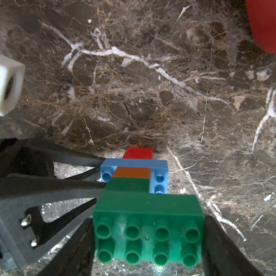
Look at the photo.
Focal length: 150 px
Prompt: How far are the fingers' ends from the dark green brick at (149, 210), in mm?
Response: 13 mm

